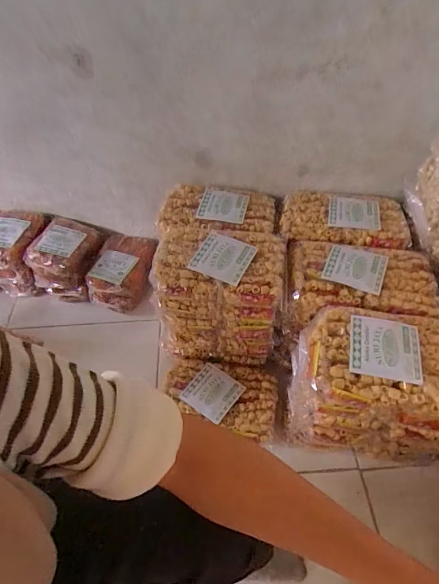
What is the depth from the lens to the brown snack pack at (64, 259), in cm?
101.5
